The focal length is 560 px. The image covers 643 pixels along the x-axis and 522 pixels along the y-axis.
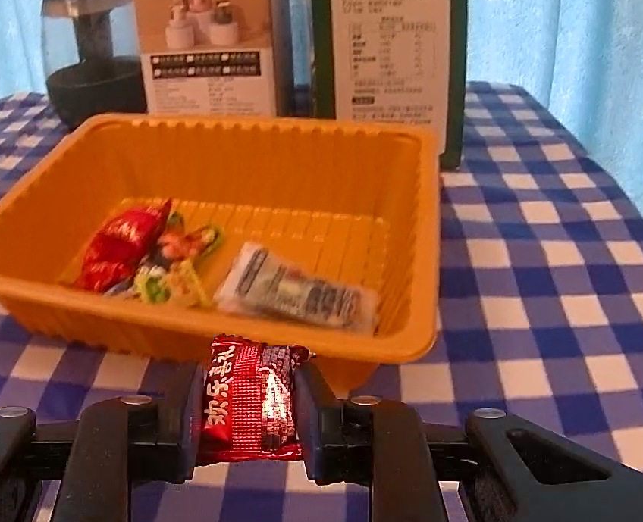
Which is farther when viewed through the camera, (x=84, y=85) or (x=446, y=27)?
(x=84, y=85)

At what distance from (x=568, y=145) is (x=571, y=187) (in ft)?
0.282

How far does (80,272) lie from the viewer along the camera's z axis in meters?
0.366

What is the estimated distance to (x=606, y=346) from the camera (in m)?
0.308

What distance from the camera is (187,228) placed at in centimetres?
40.6

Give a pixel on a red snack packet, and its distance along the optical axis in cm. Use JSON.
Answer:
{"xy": [249, 390], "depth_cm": 13.5}

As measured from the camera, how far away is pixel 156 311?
0.249 meters

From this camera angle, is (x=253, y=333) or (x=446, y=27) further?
(x=446, y=27)

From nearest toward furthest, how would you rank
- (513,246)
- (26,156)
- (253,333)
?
1. (253,333)
2. (513,246)
3. (26,156)

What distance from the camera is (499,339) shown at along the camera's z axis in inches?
12.55

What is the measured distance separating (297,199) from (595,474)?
0.358 m

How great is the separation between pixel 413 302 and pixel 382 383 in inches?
2.43

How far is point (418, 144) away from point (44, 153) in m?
0.392

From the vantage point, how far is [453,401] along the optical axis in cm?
28.3

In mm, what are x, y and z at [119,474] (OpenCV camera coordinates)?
(-26, 29, 68)

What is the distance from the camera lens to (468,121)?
57.4 centimetres

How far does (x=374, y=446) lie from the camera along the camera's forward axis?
8.2cm

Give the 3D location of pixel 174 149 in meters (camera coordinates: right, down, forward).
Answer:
(-0.111, -0.085, 0.417)
